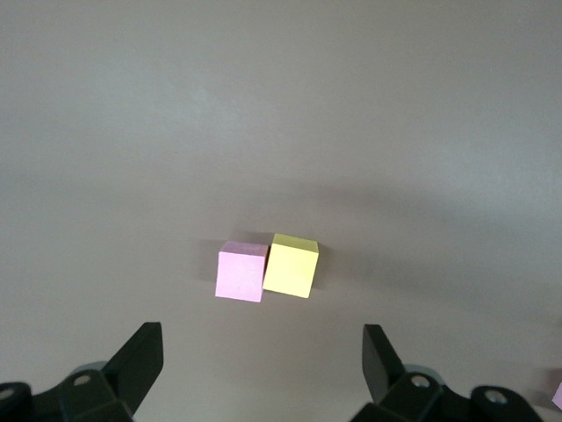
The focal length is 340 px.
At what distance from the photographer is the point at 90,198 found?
0.48 meters

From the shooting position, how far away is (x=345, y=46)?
438 mm

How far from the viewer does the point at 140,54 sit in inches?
17.60

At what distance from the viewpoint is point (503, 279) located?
0.49 meters

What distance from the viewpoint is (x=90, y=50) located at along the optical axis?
44.8 cm

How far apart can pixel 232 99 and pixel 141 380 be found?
15.36 inches

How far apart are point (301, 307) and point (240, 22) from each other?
0.40 meters

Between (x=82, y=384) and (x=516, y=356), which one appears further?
(x=516, y=356)

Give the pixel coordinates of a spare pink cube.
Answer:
(242, 272)

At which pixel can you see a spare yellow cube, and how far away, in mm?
[291,265], 432 mm

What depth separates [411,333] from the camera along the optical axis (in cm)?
50.6

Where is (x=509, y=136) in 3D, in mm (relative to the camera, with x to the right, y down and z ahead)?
(302, -104, 451)

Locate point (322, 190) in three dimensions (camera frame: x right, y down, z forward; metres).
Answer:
(0.054, -0.034, 0.472)

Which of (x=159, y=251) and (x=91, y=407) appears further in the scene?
(x=159, y=251)

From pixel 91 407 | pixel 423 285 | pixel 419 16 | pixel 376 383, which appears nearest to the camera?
pixel 91 407

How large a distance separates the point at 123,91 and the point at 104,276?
10.53 inches

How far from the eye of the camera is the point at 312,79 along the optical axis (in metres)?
0.45

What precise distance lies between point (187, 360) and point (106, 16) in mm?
500

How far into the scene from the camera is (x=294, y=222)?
1.580ft
